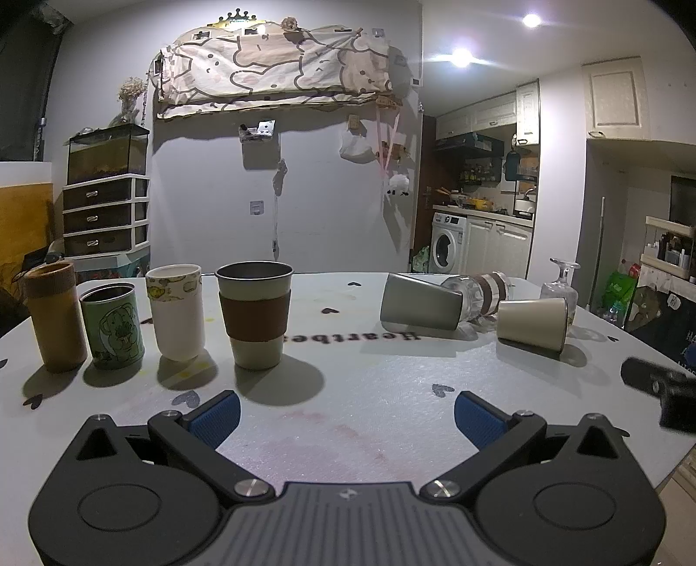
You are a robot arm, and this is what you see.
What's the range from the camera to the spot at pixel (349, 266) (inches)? 52.5 in
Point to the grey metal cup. (420, 307)
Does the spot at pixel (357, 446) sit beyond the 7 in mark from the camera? yep
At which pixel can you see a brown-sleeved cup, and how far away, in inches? (255, 314), 11.8 in
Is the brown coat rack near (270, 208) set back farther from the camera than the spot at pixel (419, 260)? not found
